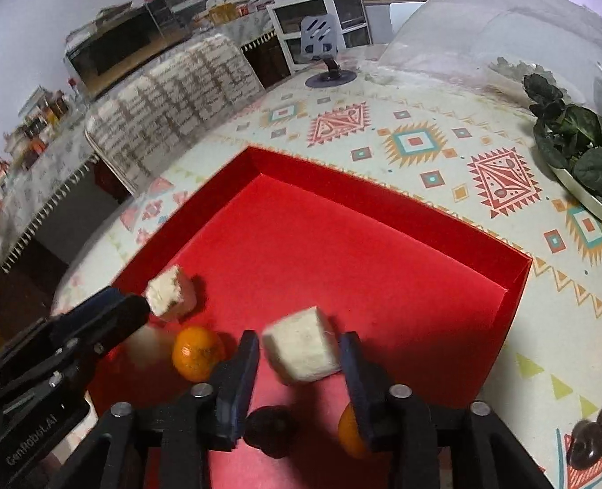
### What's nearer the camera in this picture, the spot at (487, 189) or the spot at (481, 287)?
The spot at (481, 287).

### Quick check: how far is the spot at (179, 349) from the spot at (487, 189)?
Roughly 24.6 cm.

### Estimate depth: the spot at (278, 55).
Roughly 126.4 cm.

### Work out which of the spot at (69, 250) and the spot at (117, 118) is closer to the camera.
The spot at (117, 118).

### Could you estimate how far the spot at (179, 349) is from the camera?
Roughly 13.3 cm.

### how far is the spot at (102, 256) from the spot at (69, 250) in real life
Roughly 146.7 cm.

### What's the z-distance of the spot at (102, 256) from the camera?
Roughly 27.3 cm.

